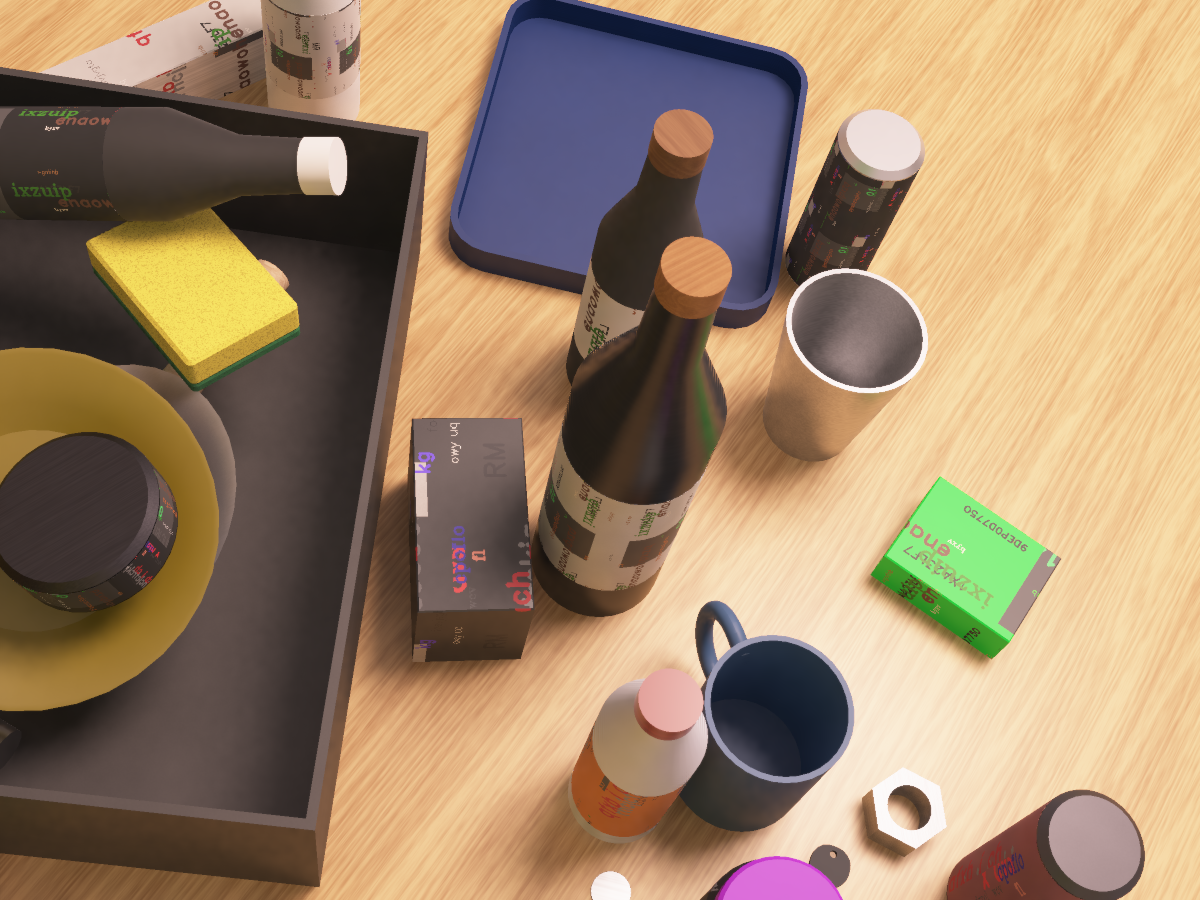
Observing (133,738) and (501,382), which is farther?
(501,382)

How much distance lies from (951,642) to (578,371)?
31.5cm

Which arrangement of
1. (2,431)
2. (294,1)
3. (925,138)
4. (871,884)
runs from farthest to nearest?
(925,138), (294,1), (871,884), (2,431)

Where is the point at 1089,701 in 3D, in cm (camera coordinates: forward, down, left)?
(90.9, 14.7, -28.7)

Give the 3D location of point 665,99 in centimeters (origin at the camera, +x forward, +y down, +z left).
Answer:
(107.0, -24.2, -4.5)

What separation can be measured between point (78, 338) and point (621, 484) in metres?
0.38

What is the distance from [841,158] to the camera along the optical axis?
0.91m

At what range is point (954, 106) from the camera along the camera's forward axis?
1.11 m

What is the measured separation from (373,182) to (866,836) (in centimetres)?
47.0

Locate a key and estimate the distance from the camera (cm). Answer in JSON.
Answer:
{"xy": [830, 864], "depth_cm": 83.9}

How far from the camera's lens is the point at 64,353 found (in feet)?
2.58

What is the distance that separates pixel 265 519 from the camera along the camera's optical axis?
884mm

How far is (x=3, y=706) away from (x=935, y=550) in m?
0.51

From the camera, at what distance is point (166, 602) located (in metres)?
0.79

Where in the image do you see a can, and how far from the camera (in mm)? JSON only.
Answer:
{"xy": [85, 522], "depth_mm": 742}

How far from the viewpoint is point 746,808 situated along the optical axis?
0.80 meters

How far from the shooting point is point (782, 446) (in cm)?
95.3

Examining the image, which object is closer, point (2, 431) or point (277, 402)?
point (2, 431)

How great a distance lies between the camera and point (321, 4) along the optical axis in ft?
2.98
